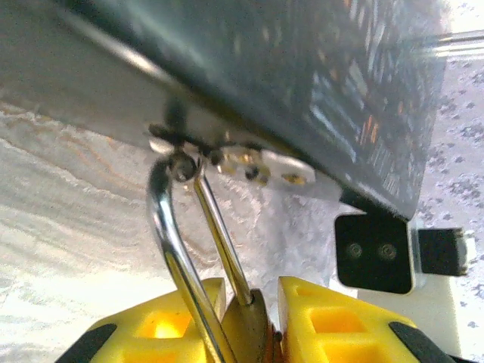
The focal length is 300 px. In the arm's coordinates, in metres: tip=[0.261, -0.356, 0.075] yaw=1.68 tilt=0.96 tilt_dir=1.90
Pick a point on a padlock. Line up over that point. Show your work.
Padlock: at (251, 331)
Spot straight below the gripper: (141, 244)
Offset right in the picture: about -0.015 m, after correcting for the viewing angle (in raw pixels, the point is right of the landing spot)
Offset up in the picture: about 0.003 m
Picture right, in the arm's axes = (cos(yaw), sin(yaw)) = (cos(1.68), sin(1.68)) = (-0.109, 0.994)
Picture up, in the arm's axes = (-sin(yaw), cos(yaw)) = (-0.994, -0.109)
Move = offset right * picture right + offset up * picture up = -0.015 * (-0.109, 0.994) + 0.003 * (-0.994, -0.109) = (-0.001, -0.015) m
Goal = tip + move = (0.261, -0.356) + (-0.001, -0.015) = (0.260, -0.371) m
Distance to move = sqrt((-0.001)^2 + (-0.015)^2) = 0.015 m
Lined up already (within 0.02 m)? 0.015 < 0.02, so yes
